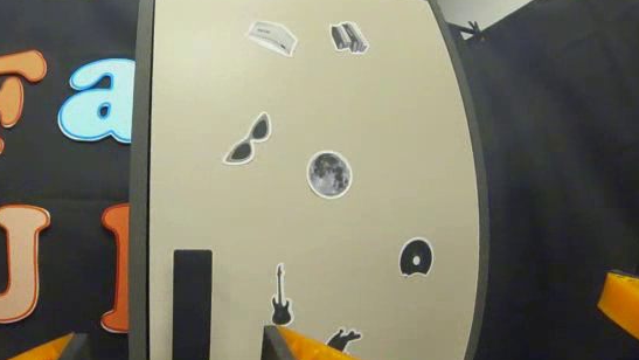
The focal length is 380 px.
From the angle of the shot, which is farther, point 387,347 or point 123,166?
point 123,166

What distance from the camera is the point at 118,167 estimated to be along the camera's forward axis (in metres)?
0.674

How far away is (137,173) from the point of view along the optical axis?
28.5cm

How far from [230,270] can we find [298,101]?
18.4cm

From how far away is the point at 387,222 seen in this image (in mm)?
363

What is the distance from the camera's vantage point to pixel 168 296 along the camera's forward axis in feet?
0.897

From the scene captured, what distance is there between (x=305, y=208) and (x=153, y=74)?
0.641ft

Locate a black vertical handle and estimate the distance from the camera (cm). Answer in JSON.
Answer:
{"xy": [190, 322], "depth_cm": 25.5}

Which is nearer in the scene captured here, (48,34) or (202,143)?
(202,143)

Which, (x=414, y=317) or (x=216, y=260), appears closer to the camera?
(x=216, y=260)

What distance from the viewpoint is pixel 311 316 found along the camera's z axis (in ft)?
1.057

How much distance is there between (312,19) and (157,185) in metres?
0.254

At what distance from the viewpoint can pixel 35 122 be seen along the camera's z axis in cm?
61.9

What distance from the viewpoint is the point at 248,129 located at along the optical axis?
32.3cm

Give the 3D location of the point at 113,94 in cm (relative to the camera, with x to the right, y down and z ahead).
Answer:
(-43.9, -21.8, 70.4)

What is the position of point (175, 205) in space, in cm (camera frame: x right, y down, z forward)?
(-11.8, 2.5, 29.1)

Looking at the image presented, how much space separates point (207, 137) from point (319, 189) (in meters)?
0.114

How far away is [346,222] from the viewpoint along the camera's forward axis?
0.346m
